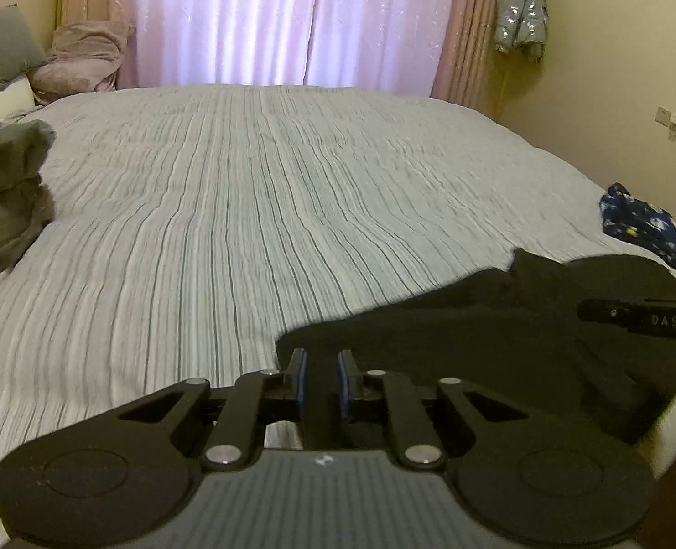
**For this image, determine the depth of the spot at (412,480).
A. 0.339 m
B. 0.098 m
C. 0.053 m
D. 0.182 m**
C

**How far is the spot at (95,35) from where the picture was taken?
A. 4.664 m
B. 2.188 m
C. 1.027 m**
C

**What's the distance from my viewpoint to the spot at (187,193)?
A. 1.620 m
B. 1.034 m
C. 0.660 m
D. 0.422 m**
D

**Say the depth of the spot at (148,43).
A. 1.259 m
B. 2.112 m**
A

**Estimate the distance between the camera and the spot at (145,416).
A. 0.045 m
B. 0.071 m
C. 0.028 m
D. 0.018 m**
B

**How far does the spot at (169,194) lie from the point of view of this shot?
A. 0.205 m
B. 0.102 m
C. 0.835 m
D. 0.414 m**
D

**From where this photo was taken, how far away is the spot at (396,255)?
A. 0.350 m
B. 0.200 m**
A

